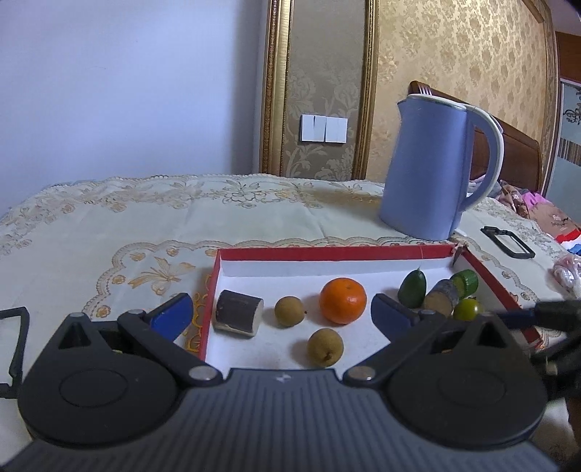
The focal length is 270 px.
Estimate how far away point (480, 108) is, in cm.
111.6
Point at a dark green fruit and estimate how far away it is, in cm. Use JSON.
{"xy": [412, 291], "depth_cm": 25.1}
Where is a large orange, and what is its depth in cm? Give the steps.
Location: (344, 297)
Edges: (342, 277), (342, 324)
Size in the image = 324 - 277 = 47 px
Real size ≈ 4.2 cm
Depth = focal length × real size / size in the image = 270 × 4.2 / 47 = 24.1 cm
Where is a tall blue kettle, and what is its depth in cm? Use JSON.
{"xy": [424, 200], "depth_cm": 38.4}
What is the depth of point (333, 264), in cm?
30.0
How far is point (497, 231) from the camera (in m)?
0.445
